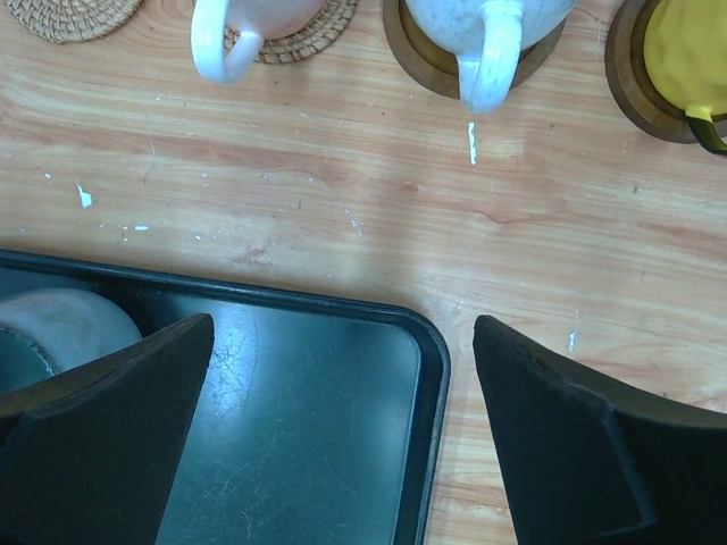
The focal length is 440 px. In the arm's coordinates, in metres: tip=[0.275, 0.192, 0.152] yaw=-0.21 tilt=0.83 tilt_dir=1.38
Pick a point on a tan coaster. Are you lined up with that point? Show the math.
Tan coaster: at (61, 22)
Where the gripper would land if it went straight down: (355, 292)
Offset right in the picture: about -0.182 m
Offset up in the picture: about 0.169 m
Picture right, in the arm's axes = (cos(yaw), sin(yaw)) = (cos(-0.21), sin(-0.21)) = (0.978, -0.208)
Picture up, in the arm's axes = (-sin(yaw), cos(yaw)) = (0.208, 0.978)
Move = offset right * picture right + offset up * picture up = -0.182 * (0.978, -0.208) + 0.169 * (0.208, 0.978) = (-0.143, 0.203) m
New position = tip + move = (0.275, 0.192) + (-0.143, 0.203) = (0.132, 0.395) m
Length of the move = sqrt((-0.143)^2 + 0.203^2) = 0.248 m
Lined up (within 0.02 m)? 0.248 >= 0.02, so no
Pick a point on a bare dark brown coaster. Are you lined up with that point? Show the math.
Bare dark brown coaster: at (423, 59)
Where the gripper would land if it went straight down: (355, 292)
Offset right in the picture: about 0.042 m
Offset up in the picture: about 0.141 m
Picture right, in the arm's axes = (cos(yaw), sin(yaw)) = (cos(-0.21), sin(-0.21)) = (0.978, -0.208)
Picture up, in the arm's axes = (-sin(yaw), cos(yaw)) = (0.208, 0.978)
Move = offset right * picture right + offset up * picture up = 0.042 * (0.978, -0.208) + 0.141 * (0.208, 0.978) = (0.070, 0.129) m
New position = tip + move = (0.275, 0.192) + (0.070, 0.129) = (0.345, 0.321) m
Length of the move = sqrt(0.070^2 + 0.129^2) = 0.147 m
Lined up (within 0.02 m)? 0.147 >= 0.02, so no
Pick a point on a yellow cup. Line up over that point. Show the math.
Yellow cup: at (685, 40)
Where the gripper would land if it went straight down: (355, 292)
Offset right in the picture: about 0.171 m
Offset up in the picture: about 0.134 m
Picture right, in the arm's axes = (cos(yaw), sin(yaw)) = (cos(-0.21), sin(-0.21)) = (0.978, -0.208)
Picture up, in the arm's axes = (-sin(yaw), cos(yaw)) = (0.208, 0.978)
Move = offset right * picture right + offset up * picture up = 0.171 * (0.978, -0.208) + 0.134 * (0.208, 0.978) = (0.195, 0.095) m
New position = tip + move = (0.275, 0.192) + (0.195, 0.095) = (0.470, 0.287) m
Length of the move = sqrt(0.195^2 + 0.095^2) = 0.217 m
Lined up to begin with (within 0.02 m)? 0.217 >= 0.02, so no
